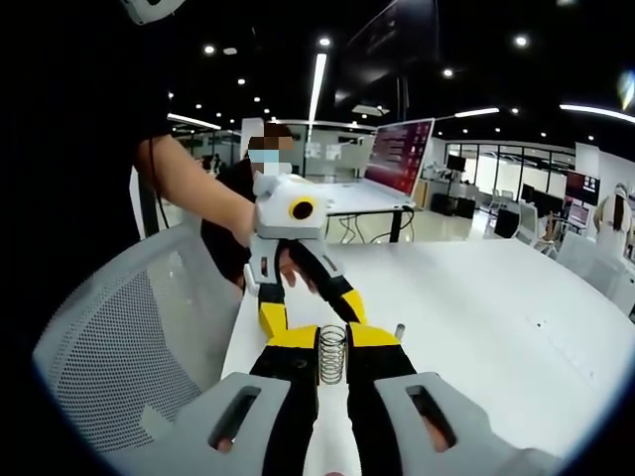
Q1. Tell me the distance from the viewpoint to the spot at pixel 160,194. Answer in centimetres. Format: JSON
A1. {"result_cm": 27}

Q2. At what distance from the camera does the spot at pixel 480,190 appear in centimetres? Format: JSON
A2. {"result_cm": 463}

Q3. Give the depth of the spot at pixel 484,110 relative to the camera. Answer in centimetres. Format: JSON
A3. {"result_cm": 288}

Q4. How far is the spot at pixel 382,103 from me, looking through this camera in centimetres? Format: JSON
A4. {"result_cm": 420}

